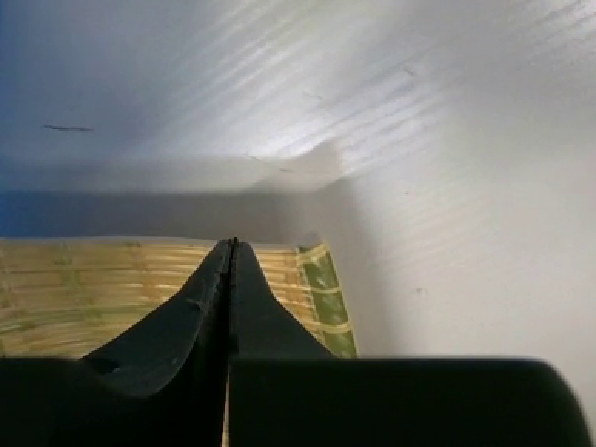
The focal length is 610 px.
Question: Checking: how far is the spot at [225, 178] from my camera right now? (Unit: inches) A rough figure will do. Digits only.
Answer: 8

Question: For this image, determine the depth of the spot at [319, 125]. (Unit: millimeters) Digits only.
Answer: 194

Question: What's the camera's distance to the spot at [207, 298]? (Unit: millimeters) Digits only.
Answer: 106

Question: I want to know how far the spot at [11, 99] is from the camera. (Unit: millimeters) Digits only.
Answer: 196

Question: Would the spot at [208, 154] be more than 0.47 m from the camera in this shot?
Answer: no

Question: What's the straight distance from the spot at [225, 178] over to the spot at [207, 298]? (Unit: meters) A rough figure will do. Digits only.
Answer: 0.11

